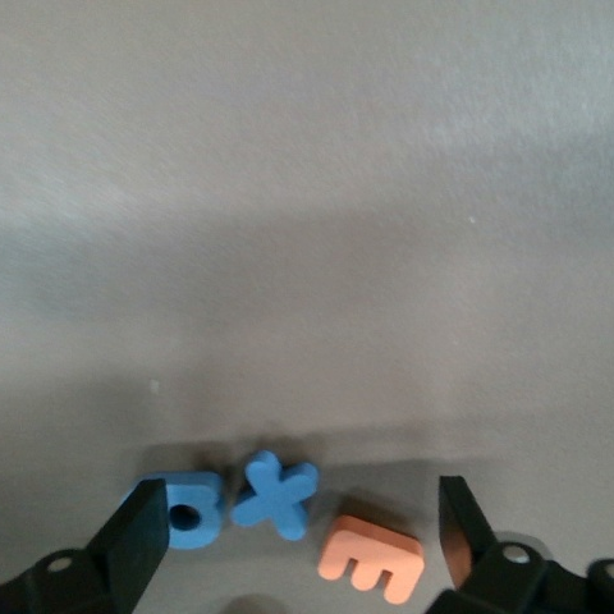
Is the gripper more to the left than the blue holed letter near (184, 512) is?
No
